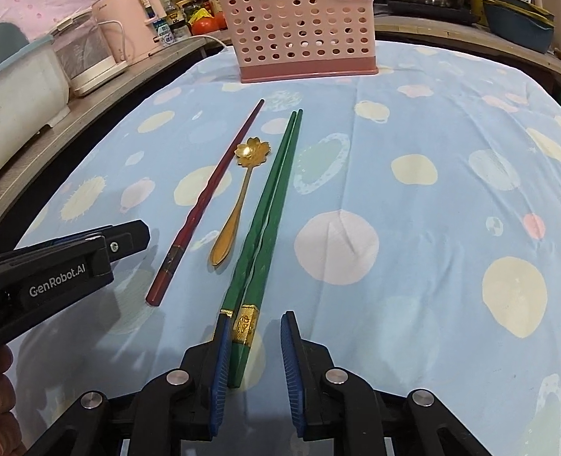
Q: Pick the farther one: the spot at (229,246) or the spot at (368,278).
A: the spot at (229,246)
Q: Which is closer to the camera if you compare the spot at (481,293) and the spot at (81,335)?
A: the spot at (481,293)
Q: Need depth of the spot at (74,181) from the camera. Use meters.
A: approximately 0.279 meters
